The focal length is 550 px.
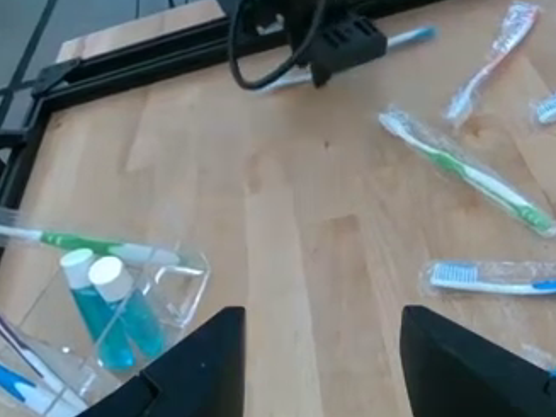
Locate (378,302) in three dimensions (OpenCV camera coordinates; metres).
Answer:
(0.071, 0.066, 0.389)

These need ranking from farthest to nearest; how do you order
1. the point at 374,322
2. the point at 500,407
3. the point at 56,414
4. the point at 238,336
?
the point at 374,322
the point at 56,414
the point at 238,336
the point at 500,407

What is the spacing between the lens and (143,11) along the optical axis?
283.5 centimetres

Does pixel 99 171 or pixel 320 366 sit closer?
pixel 320 366

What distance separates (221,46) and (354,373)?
43.3cm

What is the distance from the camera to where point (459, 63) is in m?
0.540

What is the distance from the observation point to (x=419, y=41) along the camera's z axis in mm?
581

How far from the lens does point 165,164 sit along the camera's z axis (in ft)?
1.837

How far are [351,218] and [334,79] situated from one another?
0.194 metres

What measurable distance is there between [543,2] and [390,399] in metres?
0.448

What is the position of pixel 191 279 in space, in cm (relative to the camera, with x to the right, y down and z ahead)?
(-7.1, 5.9, 45.0)

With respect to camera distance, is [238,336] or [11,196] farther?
[11,196]

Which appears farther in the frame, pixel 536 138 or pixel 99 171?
pixel 99 171

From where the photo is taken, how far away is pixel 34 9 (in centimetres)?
322.9

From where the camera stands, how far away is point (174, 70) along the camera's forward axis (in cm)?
66.4

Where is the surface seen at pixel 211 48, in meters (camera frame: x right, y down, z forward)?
(-0.079, -0.188, 0.657)

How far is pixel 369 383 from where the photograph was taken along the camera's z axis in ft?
1.152

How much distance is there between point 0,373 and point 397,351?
24.9 cm

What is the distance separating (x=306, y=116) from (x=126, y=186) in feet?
0.634

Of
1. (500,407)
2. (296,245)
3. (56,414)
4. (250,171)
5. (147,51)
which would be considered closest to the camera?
(500,407)

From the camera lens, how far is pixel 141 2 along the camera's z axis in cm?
289.6

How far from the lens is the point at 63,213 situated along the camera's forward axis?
0.551m

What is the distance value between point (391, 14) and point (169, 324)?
426 mm
